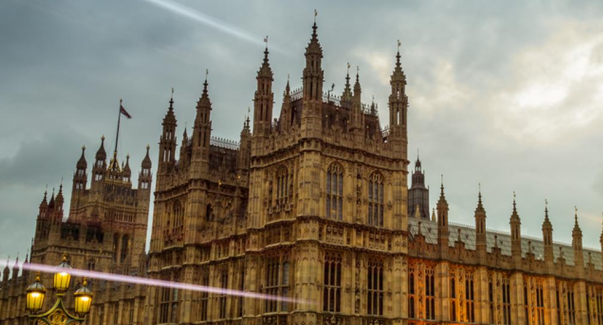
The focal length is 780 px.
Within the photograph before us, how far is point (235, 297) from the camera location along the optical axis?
49406 millimetres

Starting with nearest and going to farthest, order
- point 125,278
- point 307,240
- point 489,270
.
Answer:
point 307,240 < point 489,270 < point 125,278

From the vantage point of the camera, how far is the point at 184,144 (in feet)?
194

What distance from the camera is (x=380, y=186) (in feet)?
155

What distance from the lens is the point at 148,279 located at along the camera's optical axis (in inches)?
2292

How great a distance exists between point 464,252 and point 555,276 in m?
8.99

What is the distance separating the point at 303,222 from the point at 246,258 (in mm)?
5961

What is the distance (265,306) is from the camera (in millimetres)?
45756

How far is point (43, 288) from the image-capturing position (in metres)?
24.9

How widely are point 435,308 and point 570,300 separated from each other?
46.3 ft

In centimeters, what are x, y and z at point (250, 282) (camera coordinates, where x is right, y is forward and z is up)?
(-292, 4677, -707)

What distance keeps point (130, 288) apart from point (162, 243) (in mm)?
15622

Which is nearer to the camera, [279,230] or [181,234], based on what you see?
[279,230]

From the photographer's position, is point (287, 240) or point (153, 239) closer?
point (287, 240)

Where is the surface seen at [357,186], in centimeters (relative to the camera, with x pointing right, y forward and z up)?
(331, 4607, -145)

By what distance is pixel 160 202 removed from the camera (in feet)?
194

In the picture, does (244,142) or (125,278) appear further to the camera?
(125,278)

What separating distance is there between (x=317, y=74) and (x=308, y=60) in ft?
3.97

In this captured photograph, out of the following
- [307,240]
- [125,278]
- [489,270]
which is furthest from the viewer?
[125,278]

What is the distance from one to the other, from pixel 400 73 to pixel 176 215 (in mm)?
20015

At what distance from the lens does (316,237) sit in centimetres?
4341

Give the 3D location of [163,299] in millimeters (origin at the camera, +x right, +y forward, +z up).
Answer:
(-9489, 56234, -9580)

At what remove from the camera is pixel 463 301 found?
4929 centimetres
